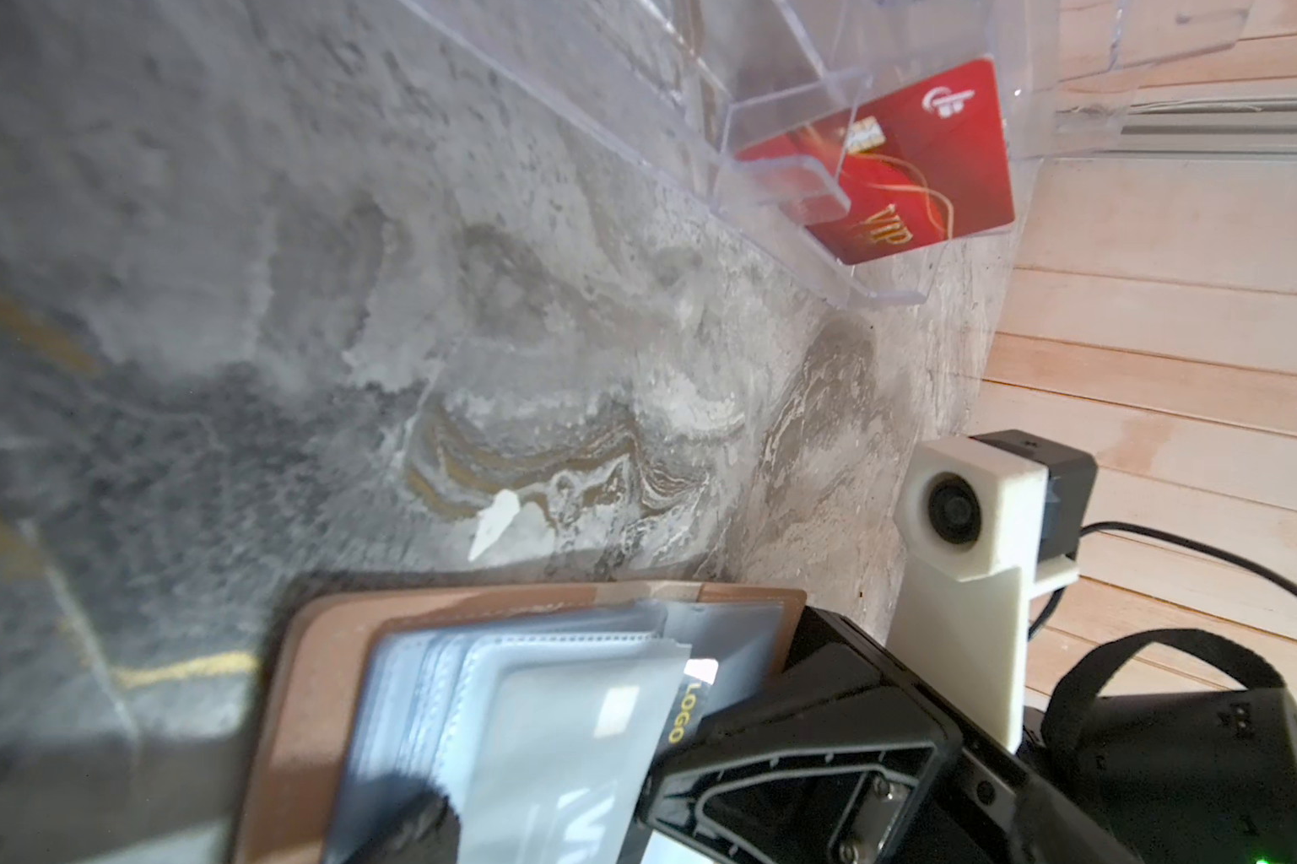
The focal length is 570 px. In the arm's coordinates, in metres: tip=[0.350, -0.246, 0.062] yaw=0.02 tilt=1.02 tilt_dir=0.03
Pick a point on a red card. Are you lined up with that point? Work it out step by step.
Red card: at (927, 162)
Where the gripper would land, going straight down: (561, 726)
Error right in the picture ~ 0.104 m
Error up in the picture ~ 0.094 m
Picture right, in the arm's axes = (cos(yaw), sin(yaw)) = (cos(0.02), sin(0.02)) = (1.000, 0.020)
Picture up, in the arm's axes = (-sin(yaw), cos(yaw)) = (-0.020, 1.000)
Move = error right * picture right + error up * picture up = 0.104 * (1.000, 0.020) + 0.094 * (-0.020, 1.000) = (0.102, 0.096) m
New position = tip + move = (0.350, -0.246) + (0.102, 0.096) = (0.452, -0.150) m
Distance to move = sqrt(0.102**2 + 0.096**2) = 0.140 m
Lined up (within 0.02 m)? 0.140 >= 0.02, so no
